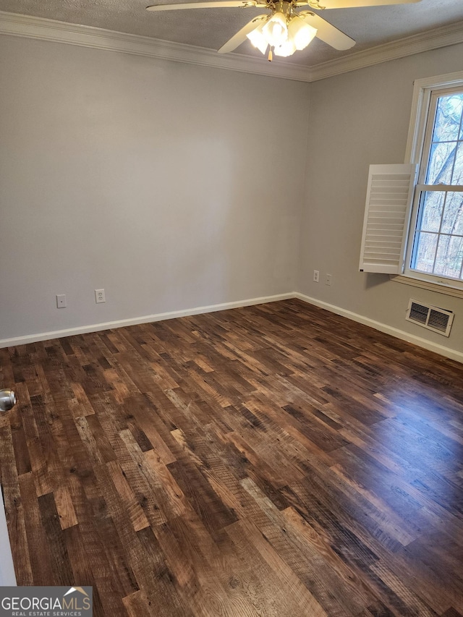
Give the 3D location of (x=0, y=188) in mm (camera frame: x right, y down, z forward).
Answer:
(-1860, -966, 3186)

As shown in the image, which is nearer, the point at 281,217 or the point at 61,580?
the point at 61,580

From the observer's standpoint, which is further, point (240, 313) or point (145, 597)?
point (240, 313)

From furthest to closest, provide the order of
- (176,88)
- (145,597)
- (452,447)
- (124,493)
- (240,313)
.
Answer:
(240,313) → (176,88) → (452,447) → (124,493) → (145,597)

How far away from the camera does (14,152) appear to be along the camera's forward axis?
318 cm

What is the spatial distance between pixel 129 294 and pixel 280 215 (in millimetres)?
1963

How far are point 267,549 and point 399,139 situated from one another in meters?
3.48

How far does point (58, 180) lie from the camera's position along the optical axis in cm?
338

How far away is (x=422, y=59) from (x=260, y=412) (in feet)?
10.4

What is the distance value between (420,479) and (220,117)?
3.57 m

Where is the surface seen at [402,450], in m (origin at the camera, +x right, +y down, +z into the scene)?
(0.96, 0.80, 2.23)

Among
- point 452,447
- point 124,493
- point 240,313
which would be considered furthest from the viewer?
point 240,313

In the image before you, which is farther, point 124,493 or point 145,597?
point 124,493

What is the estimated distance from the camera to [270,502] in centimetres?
184

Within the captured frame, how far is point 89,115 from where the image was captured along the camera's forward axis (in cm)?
338

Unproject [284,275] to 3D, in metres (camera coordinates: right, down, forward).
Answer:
(0.66, -0.41, 4.90)

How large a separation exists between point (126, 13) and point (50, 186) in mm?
1436

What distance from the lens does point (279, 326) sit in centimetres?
409

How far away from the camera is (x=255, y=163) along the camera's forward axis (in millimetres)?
4316

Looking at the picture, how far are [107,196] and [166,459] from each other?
2487 mm

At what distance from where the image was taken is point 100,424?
2.40 metres

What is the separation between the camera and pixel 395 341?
376 centimetres

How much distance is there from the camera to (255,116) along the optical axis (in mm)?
4176
